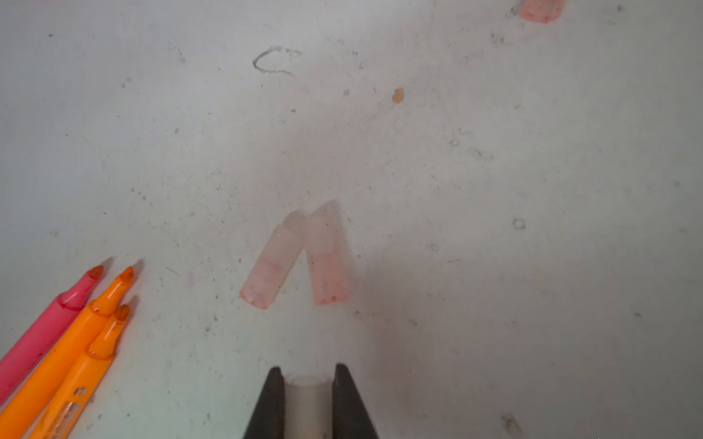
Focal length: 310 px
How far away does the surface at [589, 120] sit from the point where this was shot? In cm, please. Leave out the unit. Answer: 14.5
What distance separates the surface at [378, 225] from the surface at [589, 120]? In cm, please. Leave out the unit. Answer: 9.5
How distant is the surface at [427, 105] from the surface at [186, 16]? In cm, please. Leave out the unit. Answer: 17.4
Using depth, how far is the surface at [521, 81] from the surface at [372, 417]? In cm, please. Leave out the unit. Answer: 15.2
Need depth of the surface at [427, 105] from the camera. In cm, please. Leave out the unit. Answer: 15.6
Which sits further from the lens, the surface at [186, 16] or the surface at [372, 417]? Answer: surface at [186, 16]
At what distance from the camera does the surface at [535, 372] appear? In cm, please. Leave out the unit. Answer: 12.9
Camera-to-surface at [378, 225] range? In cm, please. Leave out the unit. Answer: 14.7
